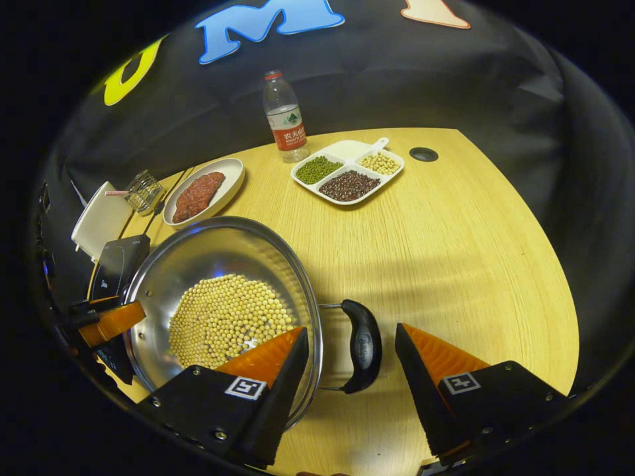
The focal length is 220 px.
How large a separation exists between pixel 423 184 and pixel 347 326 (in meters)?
0.25

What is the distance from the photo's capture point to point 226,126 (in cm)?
45.0

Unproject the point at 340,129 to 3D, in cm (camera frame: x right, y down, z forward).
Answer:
(4.7, -30.0, 45.4)

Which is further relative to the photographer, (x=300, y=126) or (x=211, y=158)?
(x=211, y=158)

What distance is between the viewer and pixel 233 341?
0.674 ft

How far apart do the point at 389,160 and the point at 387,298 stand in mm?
254

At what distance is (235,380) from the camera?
69 mm

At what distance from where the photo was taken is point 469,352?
0.14 metres

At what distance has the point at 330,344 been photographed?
185 millimetres

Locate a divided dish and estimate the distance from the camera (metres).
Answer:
[348, 175], 0.317 metres

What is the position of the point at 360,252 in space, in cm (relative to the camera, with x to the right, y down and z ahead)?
(5.0, 2.0, 24.2)

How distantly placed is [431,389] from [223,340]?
22.8 centimetres

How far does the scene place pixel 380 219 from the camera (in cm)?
26.6

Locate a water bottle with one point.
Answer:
(284, 119)

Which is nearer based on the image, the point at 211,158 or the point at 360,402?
the point at 360,402

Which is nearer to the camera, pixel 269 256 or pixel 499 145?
pixel 269 256

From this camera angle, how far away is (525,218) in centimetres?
20.5

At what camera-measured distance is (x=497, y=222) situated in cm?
21.6

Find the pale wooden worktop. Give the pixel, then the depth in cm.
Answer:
(464, 251), 20.6 cm

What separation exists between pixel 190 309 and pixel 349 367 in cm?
22.4
